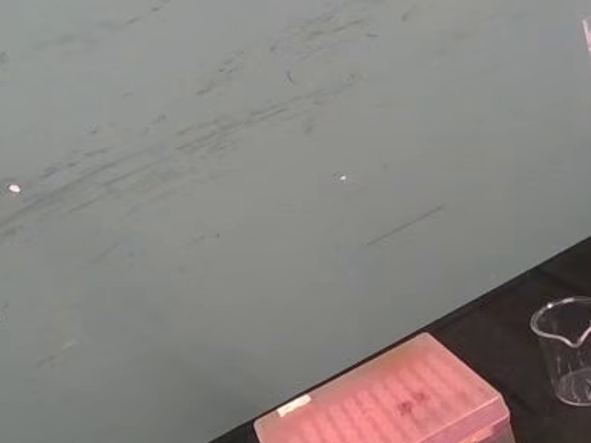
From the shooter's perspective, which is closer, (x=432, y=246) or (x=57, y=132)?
(x=57, y=132)

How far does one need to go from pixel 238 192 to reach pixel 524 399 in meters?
0.381

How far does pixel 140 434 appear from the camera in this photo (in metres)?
0.682

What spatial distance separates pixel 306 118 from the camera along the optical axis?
64.9 cm

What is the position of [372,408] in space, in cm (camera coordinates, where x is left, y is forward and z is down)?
(-4.1, 32.1, 10.1)

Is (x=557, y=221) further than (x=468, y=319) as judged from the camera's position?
Yes

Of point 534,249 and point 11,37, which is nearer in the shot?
point 11,37

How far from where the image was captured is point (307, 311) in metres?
0.701

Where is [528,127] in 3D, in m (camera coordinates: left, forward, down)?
(-0.278, 0.722, -0.111)

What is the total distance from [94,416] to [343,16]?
503 millimetres

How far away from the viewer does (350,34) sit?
0.641 meters

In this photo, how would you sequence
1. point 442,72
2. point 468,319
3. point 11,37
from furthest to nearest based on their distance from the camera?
point 442,72 > point 11,37 > point 468,319

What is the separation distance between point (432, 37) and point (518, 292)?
0.329m

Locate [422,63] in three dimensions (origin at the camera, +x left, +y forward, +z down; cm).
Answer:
(-13.8, 66.9, -17.1)

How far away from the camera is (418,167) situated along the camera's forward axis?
0.695 m

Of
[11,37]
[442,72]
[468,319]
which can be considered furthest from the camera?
[442,72]

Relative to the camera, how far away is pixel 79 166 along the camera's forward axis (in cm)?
60.0

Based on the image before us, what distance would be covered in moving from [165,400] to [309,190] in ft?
0.940

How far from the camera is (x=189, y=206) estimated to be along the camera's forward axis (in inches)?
25.06

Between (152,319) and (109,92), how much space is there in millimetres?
236

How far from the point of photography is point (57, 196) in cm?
60.0

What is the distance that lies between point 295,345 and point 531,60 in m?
0.429

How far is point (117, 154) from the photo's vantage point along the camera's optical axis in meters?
0.606
